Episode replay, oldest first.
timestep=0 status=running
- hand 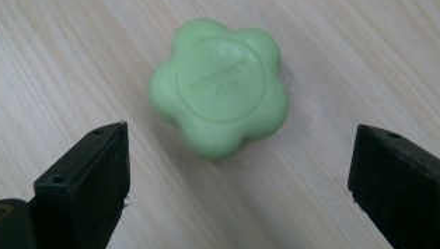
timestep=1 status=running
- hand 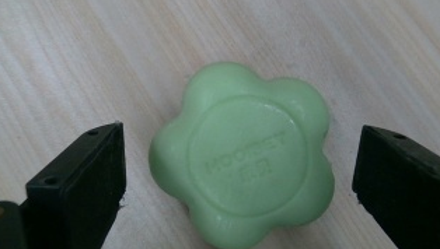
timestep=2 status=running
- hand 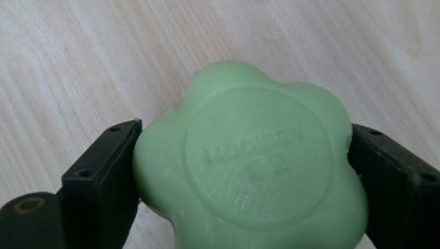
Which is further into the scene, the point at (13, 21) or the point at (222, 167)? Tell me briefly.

Probably the point at (13, 21).

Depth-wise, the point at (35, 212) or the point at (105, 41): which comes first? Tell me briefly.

The point at (35, 212), by the look of it.

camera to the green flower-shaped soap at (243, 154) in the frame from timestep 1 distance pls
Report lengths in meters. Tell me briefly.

Approximately 0.099 m.

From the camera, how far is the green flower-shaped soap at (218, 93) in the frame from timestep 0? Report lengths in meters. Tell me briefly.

Approximately 0.131 m.

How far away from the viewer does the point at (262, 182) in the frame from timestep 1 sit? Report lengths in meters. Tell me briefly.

Roughly 0.099 m from the viewpoint.

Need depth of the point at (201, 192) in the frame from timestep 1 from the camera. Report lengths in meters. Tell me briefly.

Roughly 0.099 m.

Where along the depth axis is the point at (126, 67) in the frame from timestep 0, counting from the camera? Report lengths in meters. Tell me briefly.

0.165 m.

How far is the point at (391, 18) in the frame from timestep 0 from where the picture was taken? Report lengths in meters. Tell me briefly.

About 0.180 m.

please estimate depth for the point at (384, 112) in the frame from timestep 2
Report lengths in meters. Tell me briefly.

Somewhere near 0.146 m.

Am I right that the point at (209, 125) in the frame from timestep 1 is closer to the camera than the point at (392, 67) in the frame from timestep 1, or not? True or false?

true

